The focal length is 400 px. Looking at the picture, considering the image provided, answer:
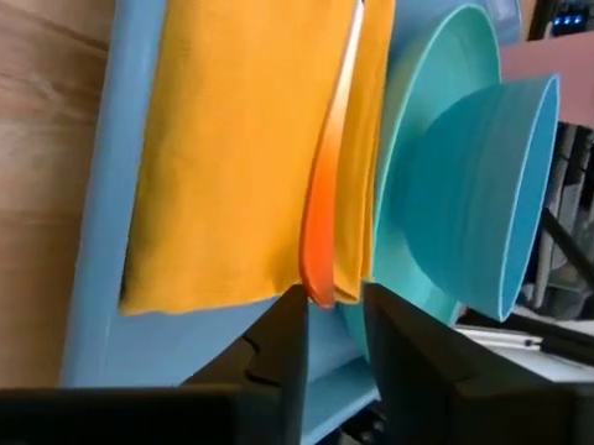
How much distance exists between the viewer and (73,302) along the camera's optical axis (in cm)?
9.8

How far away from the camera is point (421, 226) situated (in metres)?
0.258

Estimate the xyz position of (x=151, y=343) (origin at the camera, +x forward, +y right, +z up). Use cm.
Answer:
(14.7, -5.4, -4.5)

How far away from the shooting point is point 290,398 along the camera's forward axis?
2.59 inches

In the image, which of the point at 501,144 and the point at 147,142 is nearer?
the point at 147,142

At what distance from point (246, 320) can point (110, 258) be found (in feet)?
0.338

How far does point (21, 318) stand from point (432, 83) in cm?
28.4

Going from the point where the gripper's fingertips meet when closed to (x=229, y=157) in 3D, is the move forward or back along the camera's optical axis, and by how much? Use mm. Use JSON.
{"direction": "forward", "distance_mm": 25}

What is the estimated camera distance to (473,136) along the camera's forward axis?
0.738 feet

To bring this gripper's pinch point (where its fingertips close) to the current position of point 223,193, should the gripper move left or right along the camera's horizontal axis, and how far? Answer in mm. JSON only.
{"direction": "left", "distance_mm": 34}

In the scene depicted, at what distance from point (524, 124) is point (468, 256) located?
7.5cm

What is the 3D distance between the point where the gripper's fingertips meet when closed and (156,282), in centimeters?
5.5

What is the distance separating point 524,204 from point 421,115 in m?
0.107

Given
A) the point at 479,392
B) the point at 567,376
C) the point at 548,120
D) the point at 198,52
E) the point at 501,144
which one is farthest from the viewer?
the point at 567,376

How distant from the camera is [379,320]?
8.9 cm

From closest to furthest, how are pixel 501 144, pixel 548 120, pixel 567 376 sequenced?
1. pixel 501 144
2. pixel 548 120
3. pixel 567 376

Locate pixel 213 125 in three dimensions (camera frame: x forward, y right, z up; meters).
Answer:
(0.126, -0.026, 0.031)

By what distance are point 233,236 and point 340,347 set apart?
16.0 cm

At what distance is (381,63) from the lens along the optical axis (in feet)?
0.618

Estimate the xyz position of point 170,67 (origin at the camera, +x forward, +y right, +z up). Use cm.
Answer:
(11.2, -3.6, 4.4)

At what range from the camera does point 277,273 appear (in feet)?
0.548

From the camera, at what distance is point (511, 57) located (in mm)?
373

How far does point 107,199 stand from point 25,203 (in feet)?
0.081

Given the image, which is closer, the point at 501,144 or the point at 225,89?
the point at 225,89

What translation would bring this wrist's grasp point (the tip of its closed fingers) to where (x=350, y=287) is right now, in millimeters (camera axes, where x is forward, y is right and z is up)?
(70, 15, -9)

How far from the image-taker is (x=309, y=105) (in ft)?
0.535

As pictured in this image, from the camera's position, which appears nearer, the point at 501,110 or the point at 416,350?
the point at 416,350
